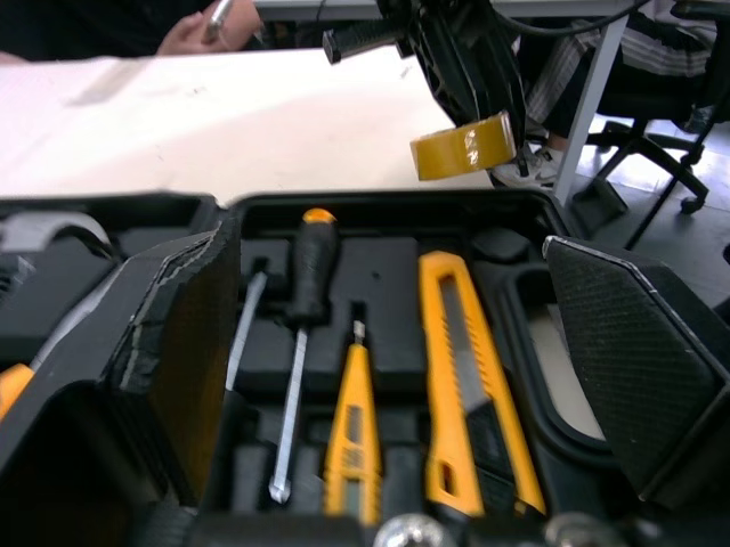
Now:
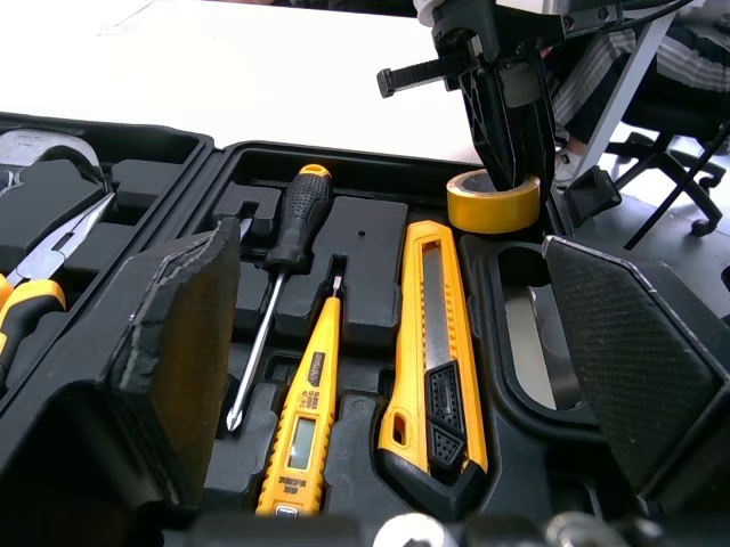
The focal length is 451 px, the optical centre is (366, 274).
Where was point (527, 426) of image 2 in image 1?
[575, 458]
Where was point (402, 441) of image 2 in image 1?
[452, 491]
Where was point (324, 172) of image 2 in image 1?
[327, 216]
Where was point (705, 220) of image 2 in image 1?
[693, 197]
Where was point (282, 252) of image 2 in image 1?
[300, 305]
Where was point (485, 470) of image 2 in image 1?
[543, 512]
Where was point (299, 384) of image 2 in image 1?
[338, 443]
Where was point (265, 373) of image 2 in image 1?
[301, 434]
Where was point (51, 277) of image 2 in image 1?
hidden
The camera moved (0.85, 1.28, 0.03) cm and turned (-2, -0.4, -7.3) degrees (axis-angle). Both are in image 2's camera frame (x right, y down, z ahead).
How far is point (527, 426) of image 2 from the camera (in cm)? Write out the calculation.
Same point in image 1: (575, 458)
Lens distortion: small
Without the rotation = (575, 458) rotated by (2, 0.4, 7.3) degrees = (552, 465)
Shift in y = 465 − 426 = 39 px
Pixels from centre = 465 − 274 = 191 px
Depth = (focal length × move down − pixels from centre × move ahead) ÷ shift = (451 × 1.28 − 191 × 0.03) ÷ 39 = (577.28 − 5.73) ÷ 39 = 571.55 ÷ 39 = 14.7 cm
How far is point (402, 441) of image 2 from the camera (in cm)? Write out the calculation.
Same point in image 1: (452, 491)
Lens distortion: small
Without the rotation = (452, 491) rotated by (2, 0.4, 7.3) degrees = (427, 481)
Shift in y = 481 − 441 = 40 px
Pixels from centre = 481 − 274 = 207 px
Depth = (focal length × move down − pixels from centre × move ahead) ÷ shift = (451 × 1.28 − 207 × 0.03) ÷ 40 = (577.28 − 6.21) ÷ 40 = 571.07 ÷ 40 = 14.3 cm
